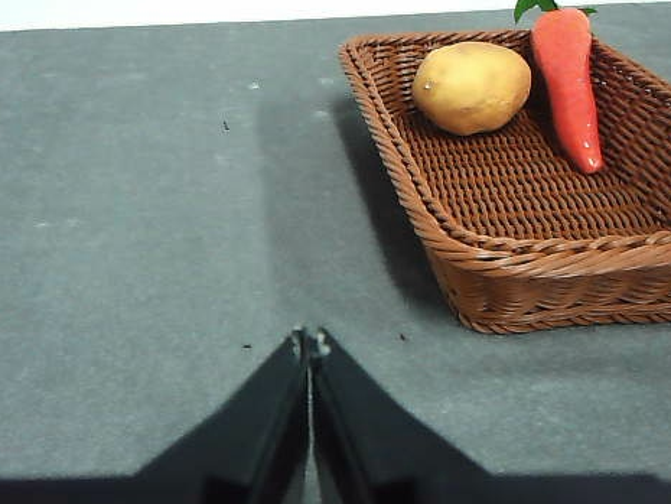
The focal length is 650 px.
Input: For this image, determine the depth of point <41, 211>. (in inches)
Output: ~15.6 inches
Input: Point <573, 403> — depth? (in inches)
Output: ~11.3 inches
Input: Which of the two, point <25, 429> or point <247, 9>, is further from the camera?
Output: Point <247, 9>
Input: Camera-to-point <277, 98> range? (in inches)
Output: ~21.5 inches
